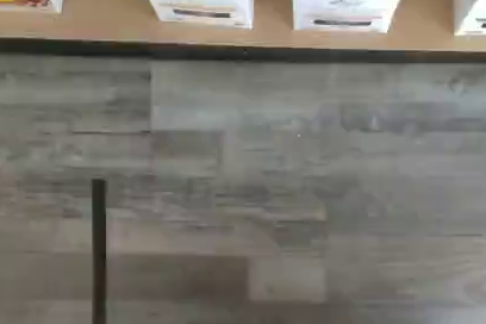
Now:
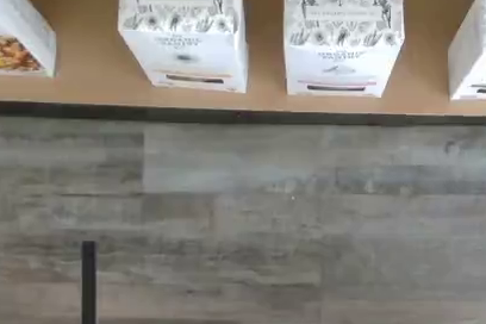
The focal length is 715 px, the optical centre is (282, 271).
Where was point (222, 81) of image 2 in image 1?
[229, 15]
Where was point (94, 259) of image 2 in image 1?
[104, 196]
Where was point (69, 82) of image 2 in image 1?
[77, 18]
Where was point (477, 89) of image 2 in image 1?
[481, 24]
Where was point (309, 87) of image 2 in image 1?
[315, 21]
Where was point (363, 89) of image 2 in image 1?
[370, 24]
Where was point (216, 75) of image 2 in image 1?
[223, 9]
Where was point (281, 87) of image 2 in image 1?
[288, 22]
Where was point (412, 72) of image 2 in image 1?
[418, 5]
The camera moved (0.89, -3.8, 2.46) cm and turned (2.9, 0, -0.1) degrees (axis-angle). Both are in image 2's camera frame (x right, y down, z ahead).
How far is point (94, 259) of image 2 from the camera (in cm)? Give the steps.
Match in image 1: (104, 196)
Lens distortion: small
Without the rotation = (104, 196) rotated by (-2.9, 0, 0.1) degrees = (105, 232)
Shift in y = 232 - 259 = -27 px
Pixels from centre = 232 - 271 = -39 px
Depth = (focal length × move down - pixels from centre × move ahead) / shift = (715 × (-3.8) - (-39) × 2.46) / (-27) = (-2717 - (-95.94)) / (-27) = -2621.06 / (-27) = 97.1 cm
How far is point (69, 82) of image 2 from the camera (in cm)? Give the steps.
Match in image 1: (77, 18)
Lens distortion: small
Without the rotation = (77, 18) rotated by (-2.9, 0, 0.1) degrees = (81, 58)
Shift in y = 58 - 82 = -24 px
Pixels from centre = 58 - 271 = -213 px
Depth = (focal length × move down - pixels from centre × move ahead) / shift = (715 × (-3.8) - (-213) × 2.46) / (-24) = (-2717 - (-523.98)) / (-24) = -2193.02 / (-24) = 91.4 cm
